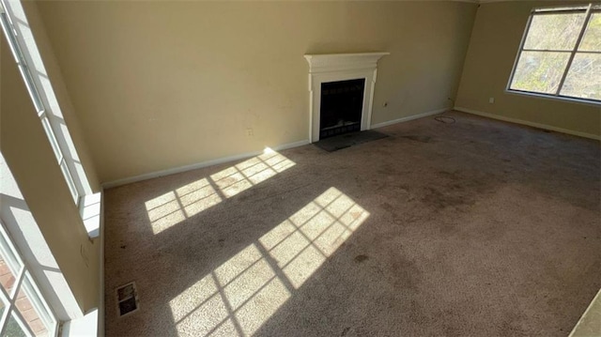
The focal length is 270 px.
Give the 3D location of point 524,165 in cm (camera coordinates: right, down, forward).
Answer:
(287, -4, 347)

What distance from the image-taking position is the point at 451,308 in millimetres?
1646

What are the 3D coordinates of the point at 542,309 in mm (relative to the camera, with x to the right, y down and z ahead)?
(1466, 854, 1642)

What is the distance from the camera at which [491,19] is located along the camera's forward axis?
16.7 feet

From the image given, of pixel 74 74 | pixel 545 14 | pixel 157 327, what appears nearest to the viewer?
pixel 157 327

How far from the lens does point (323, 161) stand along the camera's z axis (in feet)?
11.6

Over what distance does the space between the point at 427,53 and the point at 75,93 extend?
5.21 metres

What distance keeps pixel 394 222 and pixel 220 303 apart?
1547 millimetres

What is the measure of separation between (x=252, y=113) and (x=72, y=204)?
7.27 ft

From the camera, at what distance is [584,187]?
2.97 meters

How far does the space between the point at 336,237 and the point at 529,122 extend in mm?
5128

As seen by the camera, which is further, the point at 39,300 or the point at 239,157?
the point at 239,157

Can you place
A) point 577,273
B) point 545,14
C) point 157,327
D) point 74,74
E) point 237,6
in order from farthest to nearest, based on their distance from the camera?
point 545,14 > point 237,6 > point 74,74 > point 577,273 > point 157,327

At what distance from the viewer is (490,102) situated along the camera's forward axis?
550 centimetres

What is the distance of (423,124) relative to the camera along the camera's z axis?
16.9ft

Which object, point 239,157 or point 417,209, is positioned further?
point 239,157

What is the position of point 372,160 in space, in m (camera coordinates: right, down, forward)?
(0.95, -0.10, 3.58)

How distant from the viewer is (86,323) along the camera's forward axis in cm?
128

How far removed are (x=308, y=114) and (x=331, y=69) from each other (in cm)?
71

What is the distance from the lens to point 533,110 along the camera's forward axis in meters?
4.97

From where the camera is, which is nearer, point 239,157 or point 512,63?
point 239,157

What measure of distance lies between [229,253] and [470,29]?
6.17 metres

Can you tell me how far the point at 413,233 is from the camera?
89.0 inches
